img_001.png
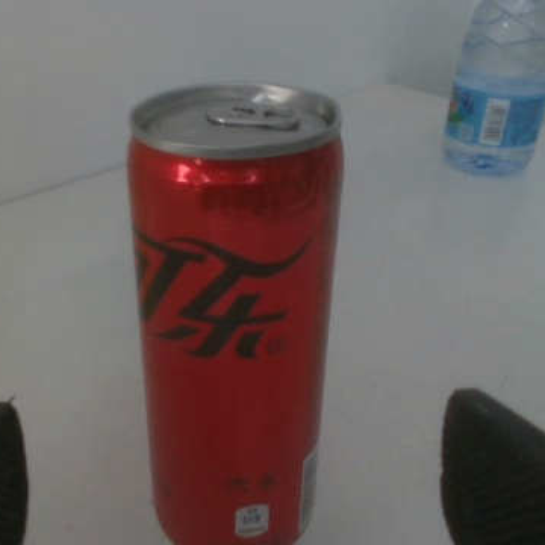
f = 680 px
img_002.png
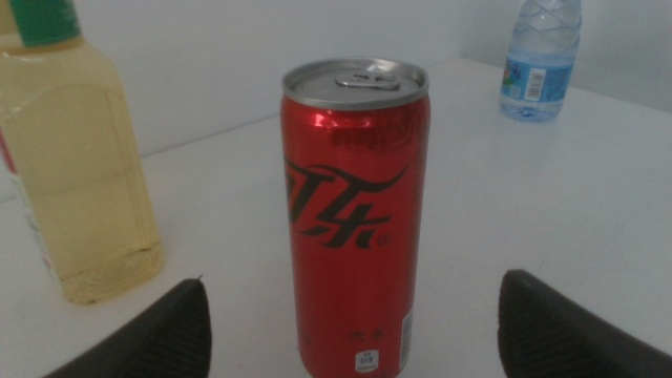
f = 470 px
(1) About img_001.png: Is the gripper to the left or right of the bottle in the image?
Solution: Left.
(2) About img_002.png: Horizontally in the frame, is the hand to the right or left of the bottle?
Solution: Left.
